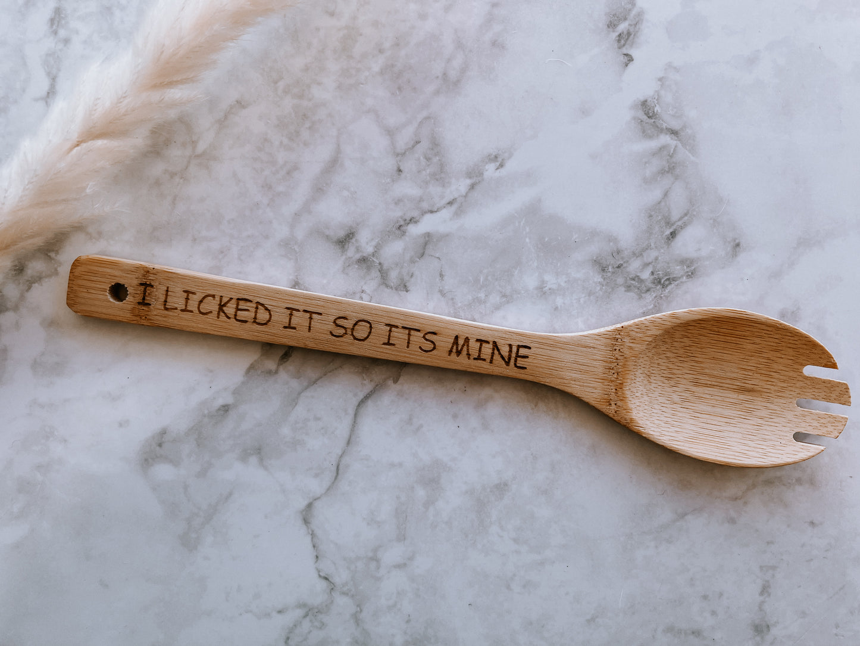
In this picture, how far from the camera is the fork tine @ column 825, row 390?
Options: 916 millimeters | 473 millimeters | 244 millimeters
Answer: 244 millimeters
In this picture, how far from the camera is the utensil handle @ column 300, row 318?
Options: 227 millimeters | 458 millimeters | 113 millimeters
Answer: 227 millimeters
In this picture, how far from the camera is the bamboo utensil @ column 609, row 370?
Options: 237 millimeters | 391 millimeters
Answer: 237 millimeters
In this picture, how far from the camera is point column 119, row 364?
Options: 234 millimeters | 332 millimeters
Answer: 234 millimeters
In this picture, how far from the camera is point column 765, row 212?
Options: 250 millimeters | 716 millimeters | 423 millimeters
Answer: 250 millimeters
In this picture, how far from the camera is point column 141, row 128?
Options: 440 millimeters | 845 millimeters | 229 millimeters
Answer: 229 millimeters
